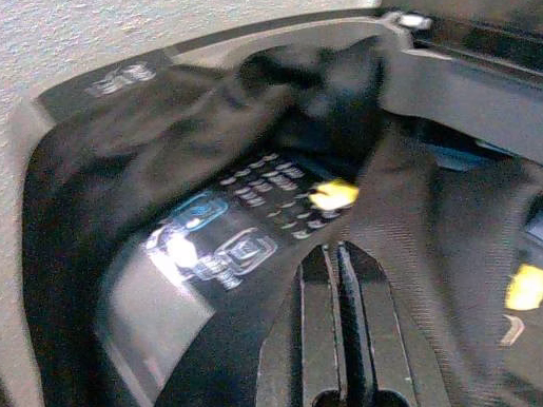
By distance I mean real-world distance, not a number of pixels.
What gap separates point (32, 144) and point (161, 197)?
0.13 m

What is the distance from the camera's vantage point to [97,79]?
29.2 centimetres

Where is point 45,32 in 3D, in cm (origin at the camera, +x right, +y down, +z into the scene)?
(-21.7, -16.5, 41.5)

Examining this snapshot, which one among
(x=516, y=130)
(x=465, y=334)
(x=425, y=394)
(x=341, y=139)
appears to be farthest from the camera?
(x=516, y=130)

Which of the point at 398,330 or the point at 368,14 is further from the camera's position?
the point at 368,14

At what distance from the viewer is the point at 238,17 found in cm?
53.7

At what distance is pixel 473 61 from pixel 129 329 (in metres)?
0.39

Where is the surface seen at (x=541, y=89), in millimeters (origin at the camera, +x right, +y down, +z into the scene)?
(236, -100, 357)

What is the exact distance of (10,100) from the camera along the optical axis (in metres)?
0.42

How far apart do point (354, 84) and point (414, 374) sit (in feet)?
0.39

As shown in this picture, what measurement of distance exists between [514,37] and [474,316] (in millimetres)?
374

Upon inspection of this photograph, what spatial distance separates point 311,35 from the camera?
0.40 metres

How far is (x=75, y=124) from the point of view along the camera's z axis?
9.41 inches

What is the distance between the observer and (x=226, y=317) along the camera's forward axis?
0.465 ft

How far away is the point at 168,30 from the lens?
48.8cm

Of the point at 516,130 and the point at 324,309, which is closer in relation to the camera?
the point at 324,309

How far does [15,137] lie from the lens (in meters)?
0.28

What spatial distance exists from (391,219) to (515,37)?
0.36 metres

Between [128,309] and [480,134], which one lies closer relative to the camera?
[128,309]

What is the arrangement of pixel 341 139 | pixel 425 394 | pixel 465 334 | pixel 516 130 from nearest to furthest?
pixel 425 394
pixel 465 334
pixel 341 139
pixel 516 130

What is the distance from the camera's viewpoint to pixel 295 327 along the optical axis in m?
0.08

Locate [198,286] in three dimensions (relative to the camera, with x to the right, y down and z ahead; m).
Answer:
(-0.027, 0.031, 0.160)

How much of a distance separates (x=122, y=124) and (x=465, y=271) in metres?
0.18
